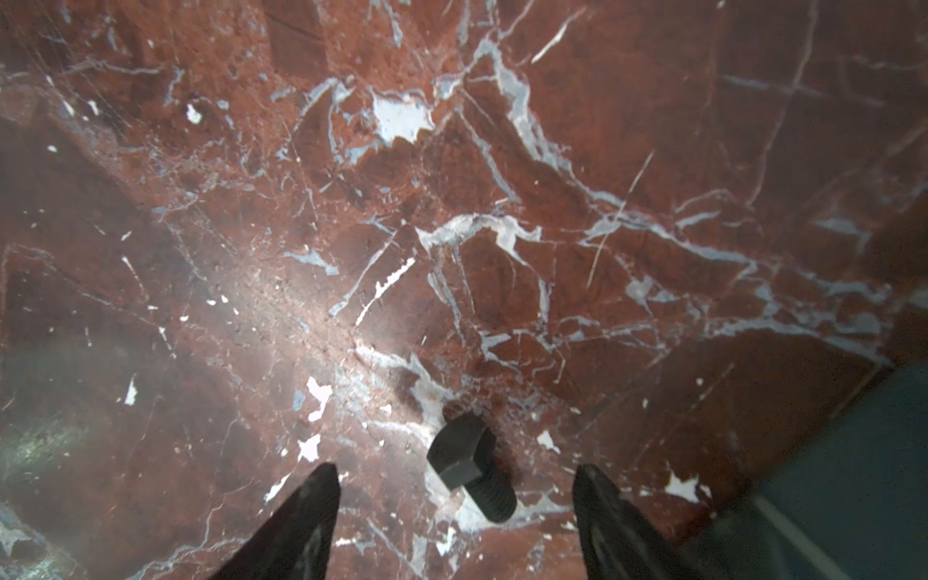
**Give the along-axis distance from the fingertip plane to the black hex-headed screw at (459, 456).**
0.009 m

